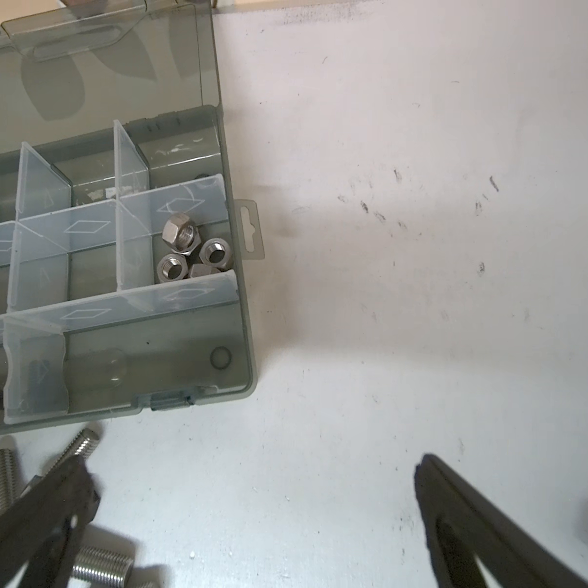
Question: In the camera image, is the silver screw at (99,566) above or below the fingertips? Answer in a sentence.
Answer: The silver screw at (99,566) appears below the fingertips in the camera image.

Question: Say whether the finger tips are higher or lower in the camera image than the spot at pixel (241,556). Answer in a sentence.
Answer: The finger tips are higher in the camera image.

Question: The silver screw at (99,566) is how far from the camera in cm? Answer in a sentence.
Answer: From the viewpoint of this photo, the silver screw at (99,566) is 20.3 cm away.

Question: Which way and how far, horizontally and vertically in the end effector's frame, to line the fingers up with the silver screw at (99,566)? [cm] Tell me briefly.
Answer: It's 9.3 cm to the left and 14.5 cm down.

